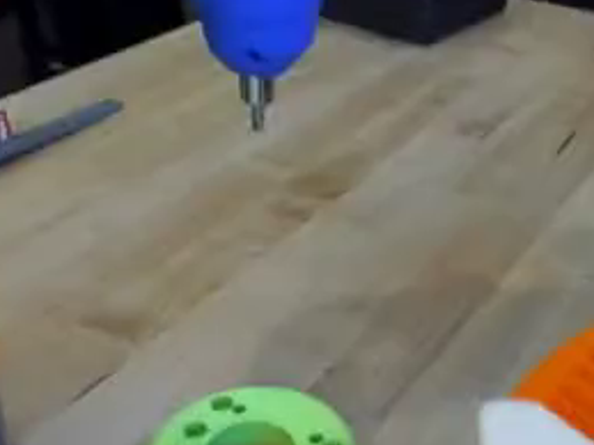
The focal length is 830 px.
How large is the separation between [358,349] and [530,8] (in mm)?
639

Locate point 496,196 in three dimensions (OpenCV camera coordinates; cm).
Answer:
(14.1, -1.9, 58.1)

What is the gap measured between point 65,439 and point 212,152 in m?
0.293

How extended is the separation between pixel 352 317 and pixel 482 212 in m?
0.148

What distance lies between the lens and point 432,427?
15.35 inches

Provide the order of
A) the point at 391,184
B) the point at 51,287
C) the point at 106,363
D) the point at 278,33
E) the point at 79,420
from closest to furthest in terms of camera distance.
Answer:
the point at 278,33 → the point at 79,420 → the point at 106,363 → the point at 51,287 → the point at 391,184

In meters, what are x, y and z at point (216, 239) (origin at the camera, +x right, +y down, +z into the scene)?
(-0.049, 0.012, 0.543)

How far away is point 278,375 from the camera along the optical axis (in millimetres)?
429

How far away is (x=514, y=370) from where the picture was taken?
16.63 inches

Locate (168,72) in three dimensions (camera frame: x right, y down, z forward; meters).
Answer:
(-0.110, -0.131, 0.787)

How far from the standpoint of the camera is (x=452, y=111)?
0.707 m

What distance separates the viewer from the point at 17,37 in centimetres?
327.9

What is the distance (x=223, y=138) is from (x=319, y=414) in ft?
1.105

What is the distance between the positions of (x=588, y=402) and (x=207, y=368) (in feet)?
1.061

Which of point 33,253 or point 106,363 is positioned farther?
point 33,253

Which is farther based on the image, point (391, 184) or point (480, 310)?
point (391, 184)

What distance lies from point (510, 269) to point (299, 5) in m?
0.273

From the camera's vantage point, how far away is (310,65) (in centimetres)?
79.7

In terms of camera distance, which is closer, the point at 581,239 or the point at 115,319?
the point at 115,319

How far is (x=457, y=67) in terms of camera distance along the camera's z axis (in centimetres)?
79.0

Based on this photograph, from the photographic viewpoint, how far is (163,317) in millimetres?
476

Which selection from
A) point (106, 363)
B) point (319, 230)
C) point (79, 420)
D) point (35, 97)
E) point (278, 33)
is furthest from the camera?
point (35, 97)

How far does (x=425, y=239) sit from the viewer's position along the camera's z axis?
0.534 meters
